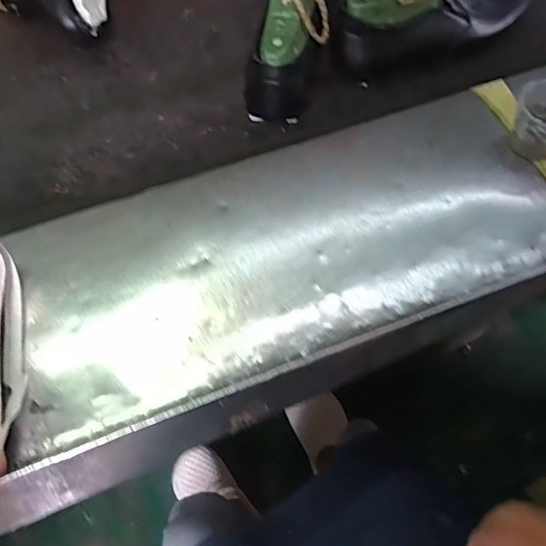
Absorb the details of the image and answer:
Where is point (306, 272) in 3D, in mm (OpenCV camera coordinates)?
(31, 1, 451)

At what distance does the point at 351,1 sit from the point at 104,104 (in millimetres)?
305

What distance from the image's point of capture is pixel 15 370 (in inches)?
15.79

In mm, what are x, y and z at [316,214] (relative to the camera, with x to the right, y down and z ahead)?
(41, -54, 480)

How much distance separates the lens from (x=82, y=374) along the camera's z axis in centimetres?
40.7

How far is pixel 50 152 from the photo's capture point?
0.58 m

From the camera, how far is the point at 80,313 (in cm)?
43.4

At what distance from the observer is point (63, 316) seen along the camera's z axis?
0.43 m

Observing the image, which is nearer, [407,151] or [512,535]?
[512,535]

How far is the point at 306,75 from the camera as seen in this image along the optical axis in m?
0.59

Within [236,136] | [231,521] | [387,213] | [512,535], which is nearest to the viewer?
[512,535]

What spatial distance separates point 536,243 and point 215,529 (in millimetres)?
426

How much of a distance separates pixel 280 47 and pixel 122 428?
0.40m

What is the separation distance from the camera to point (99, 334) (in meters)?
0.43

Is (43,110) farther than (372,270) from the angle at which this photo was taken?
Yes

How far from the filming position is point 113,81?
2.099ft

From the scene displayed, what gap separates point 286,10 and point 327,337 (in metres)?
0.36

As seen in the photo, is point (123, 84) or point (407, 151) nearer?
point (407, 151)

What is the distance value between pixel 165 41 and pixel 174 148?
0.610 ft

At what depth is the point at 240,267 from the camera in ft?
1.49

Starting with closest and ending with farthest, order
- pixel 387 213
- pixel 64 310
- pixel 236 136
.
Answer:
pixel 64 310
pixel 387 213
pixel 236 136

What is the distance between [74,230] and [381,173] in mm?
301

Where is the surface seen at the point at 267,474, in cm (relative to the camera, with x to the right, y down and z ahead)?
(-1.2, 45.8, 108.1)
